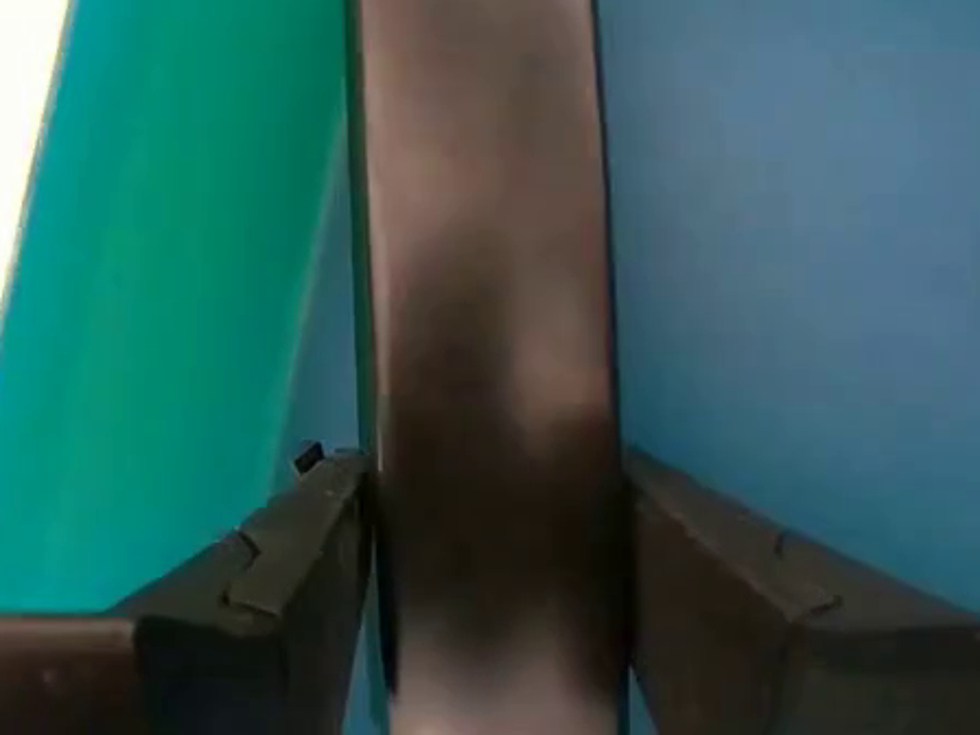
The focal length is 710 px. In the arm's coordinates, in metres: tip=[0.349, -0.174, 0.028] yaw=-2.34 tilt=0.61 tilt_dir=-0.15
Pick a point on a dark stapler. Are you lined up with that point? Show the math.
Dark stapler: at (486, 276)
Going straight down, the gripper lands at: (478, 467)
Offset right in the image ≈ 0.008 m
Offset up in the image ≈ 0.025 m
Image right, in the arm's axes = (cos(yaw), sin(yaw)) = (cos(-2.34), sin(-2.34)) = (-0.696, -0.718)
Image up, in the arm's axes = (-sin(yaw), cos(yaw)) = (0.718, -0.696)
Move = offset right × image right + offset up × image up = 0.008 × (-0.696, -0.718) + 0.025 × (0.718, -0.696) = (0.012, -0.023) m
Goal = tip + move = (0.349, -0.174) + (0.012, -0.023) = (0.361, -0.197) m
Distance to move = √(0.012² + (-0.023)²) = 0.026 m
Lined up (within 0.02 m)? 0.026 ≥ 0.02, so no
